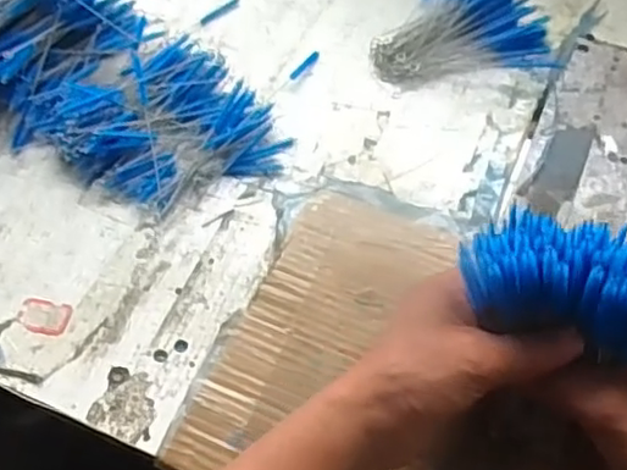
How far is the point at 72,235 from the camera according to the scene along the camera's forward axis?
0.542 m

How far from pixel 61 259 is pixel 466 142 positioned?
0.317m

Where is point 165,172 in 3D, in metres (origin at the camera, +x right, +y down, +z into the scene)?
(-0.112, -0.047, 0.563)

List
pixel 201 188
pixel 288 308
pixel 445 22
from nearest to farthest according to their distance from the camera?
pixel 288 308
pixel 201 188
pixel 445 22

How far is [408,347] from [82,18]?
41.1 centimetres

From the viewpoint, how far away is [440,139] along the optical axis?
0.586 m

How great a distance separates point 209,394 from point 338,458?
131 mm

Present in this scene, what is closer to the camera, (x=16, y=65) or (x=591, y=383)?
(x=591, y=383)

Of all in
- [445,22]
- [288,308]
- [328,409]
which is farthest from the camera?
[445,22]

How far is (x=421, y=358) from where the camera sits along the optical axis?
37.4 cm

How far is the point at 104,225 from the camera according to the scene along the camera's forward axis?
0.547 m

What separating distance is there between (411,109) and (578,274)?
0.897 feet

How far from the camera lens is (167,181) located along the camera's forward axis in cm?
56.1

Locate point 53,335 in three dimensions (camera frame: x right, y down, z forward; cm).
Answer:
(-17.5, 6.7, 49.8)

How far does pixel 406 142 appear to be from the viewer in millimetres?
586

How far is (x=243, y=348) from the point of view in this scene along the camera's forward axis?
48.5cm

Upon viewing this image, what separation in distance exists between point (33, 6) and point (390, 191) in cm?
32.6

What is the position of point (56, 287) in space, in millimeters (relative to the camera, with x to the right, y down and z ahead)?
(-180, 37, 520)

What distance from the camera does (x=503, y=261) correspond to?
375 mm

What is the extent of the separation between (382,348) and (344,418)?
0.138 ft

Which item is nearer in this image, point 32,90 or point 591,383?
point 591,383

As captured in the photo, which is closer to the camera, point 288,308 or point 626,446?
point 626,446

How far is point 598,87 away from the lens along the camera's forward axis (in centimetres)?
59.5
